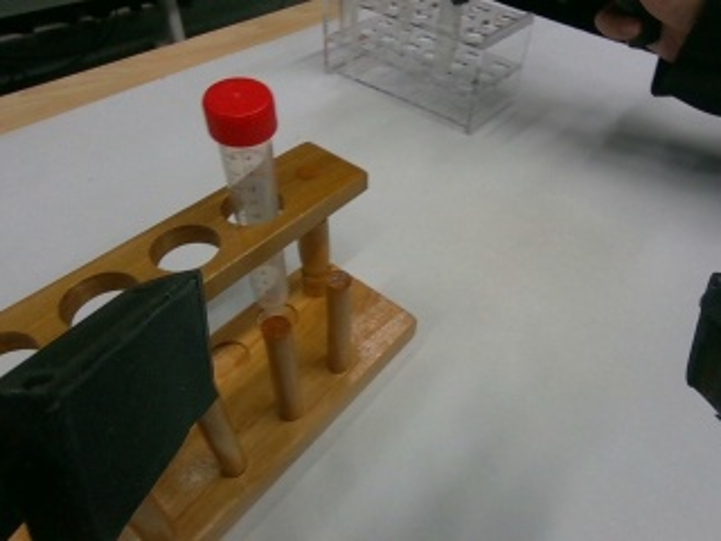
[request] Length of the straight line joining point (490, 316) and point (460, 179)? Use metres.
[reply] The distance is about 0.123 metres.
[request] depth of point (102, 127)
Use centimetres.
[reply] I'd estimate 37.6 centimetres.
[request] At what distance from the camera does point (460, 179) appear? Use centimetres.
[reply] Depth: 34.3 centimetres.
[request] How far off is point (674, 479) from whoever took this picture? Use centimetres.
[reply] The camera is 19.7 centimetres from point (674, 479).
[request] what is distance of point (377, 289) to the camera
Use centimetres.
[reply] Roughly 27.1 centimetres from the viewpoint.
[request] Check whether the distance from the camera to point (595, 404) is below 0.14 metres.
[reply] nope
